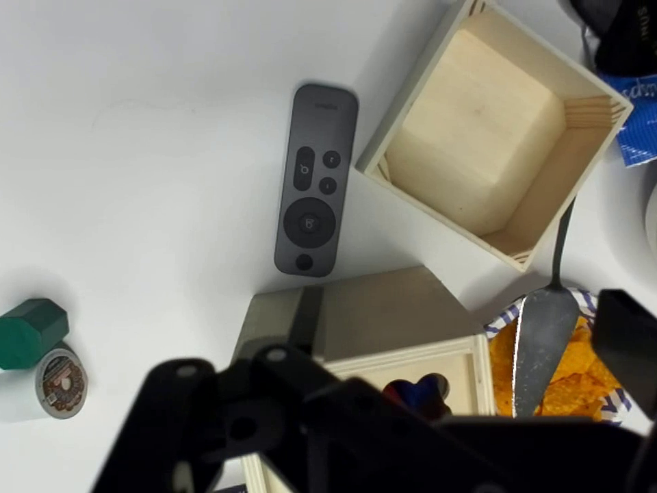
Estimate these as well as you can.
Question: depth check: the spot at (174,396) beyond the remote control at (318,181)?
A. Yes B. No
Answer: B. No

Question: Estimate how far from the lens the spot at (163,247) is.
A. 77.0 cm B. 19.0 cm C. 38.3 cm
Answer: C. 38.3 cm

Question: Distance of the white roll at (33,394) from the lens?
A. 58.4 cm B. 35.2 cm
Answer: B. 35.2 cm

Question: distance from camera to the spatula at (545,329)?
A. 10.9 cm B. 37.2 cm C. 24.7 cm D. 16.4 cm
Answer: B. 37.2 cm

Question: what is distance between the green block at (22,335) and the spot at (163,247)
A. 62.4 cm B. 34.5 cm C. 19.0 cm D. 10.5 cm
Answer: D. 10.5 cm

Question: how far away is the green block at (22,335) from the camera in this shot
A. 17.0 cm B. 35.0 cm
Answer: B. 35.0 cm

